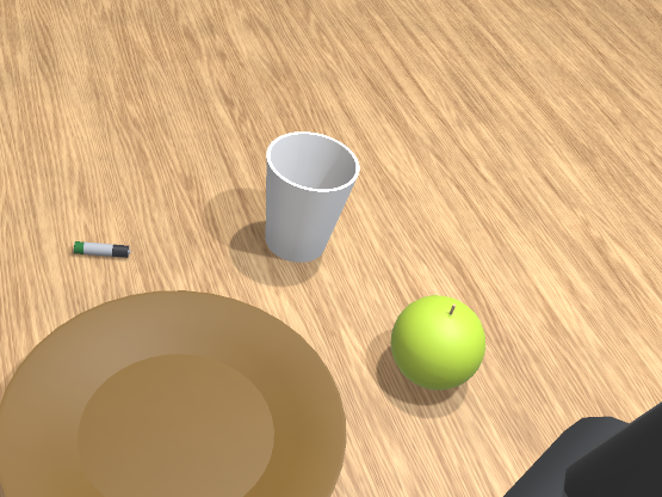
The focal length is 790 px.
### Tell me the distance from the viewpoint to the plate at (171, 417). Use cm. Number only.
58.4

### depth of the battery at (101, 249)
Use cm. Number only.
68.0

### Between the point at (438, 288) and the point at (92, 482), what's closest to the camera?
point at (92, 482)

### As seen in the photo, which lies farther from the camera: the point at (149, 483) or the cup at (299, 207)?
cup at (299, 207)

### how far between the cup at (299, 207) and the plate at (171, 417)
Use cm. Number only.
19.9

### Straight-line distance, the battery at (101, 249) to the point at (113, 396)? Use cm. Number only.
14.5

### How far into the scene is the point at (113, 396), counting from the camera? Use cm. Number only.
58.8

